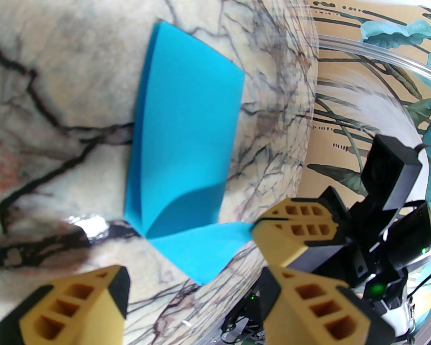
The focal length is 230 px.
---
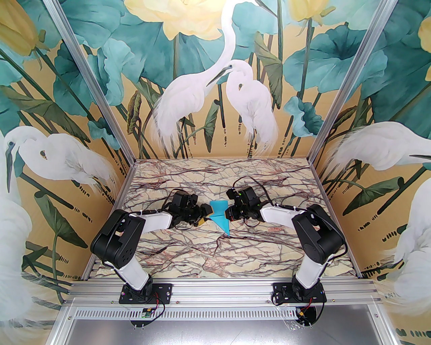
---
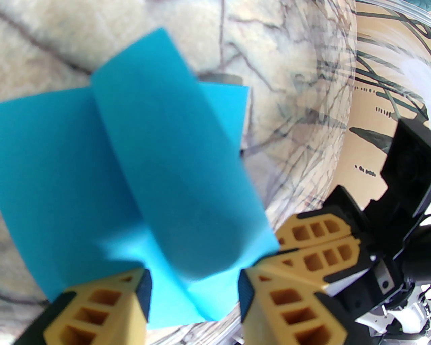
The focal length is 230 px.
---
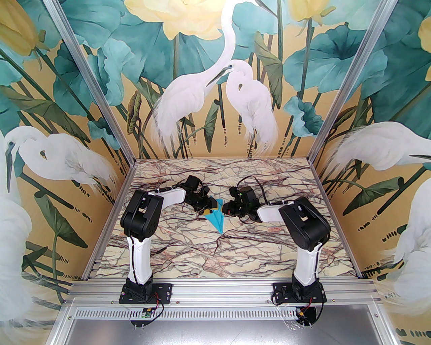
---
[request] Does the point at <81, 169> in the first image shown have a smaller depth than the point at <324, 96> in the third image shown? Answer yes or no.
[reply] yes
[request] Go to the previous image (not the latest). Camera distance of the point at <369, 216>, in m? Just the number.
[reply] 0.123
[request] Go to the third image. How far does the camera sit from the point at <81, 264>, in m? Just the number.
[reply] 0.062
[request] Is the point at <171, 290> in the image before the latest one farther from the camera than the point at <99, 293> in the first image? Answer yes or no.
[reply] yes
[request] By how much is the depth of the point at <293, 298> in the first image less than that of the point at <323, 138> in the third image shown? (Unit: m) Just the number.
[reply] 0.205
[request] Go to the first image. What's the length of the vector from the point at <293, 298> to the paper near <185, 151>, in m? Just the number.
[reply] 0.097
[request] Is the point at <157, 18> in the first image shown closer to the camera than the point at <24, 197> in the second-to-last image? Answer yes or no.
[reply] no
